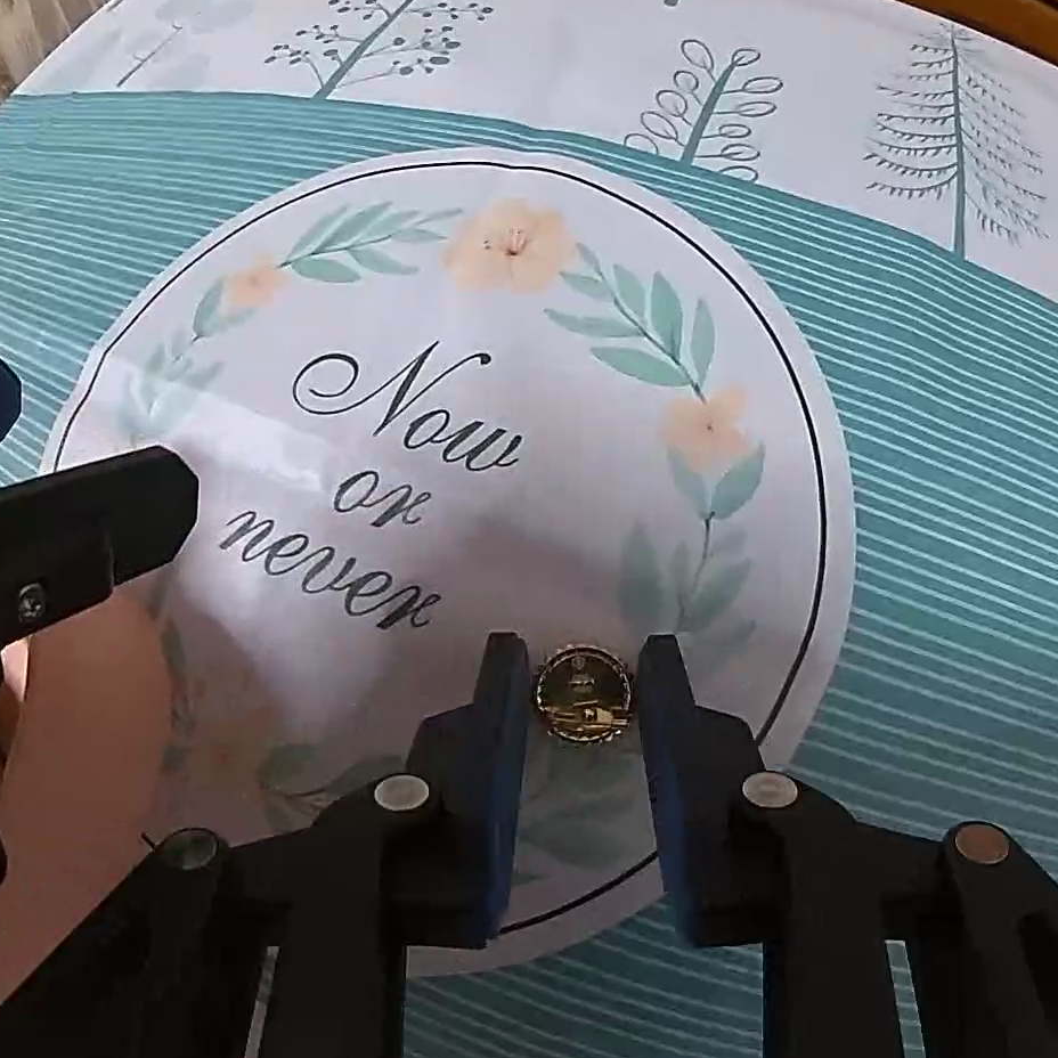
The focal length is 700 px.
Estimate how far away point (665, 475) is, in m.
0.144
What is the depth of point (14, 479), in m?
0.151
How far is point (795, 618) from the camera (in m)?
0.132
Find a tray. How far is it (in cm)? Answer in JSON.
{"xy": [90, 709], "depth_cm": 12.7}
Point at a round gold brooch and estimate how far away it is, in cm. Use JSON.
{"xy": [584, 694], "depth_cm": 12.6}
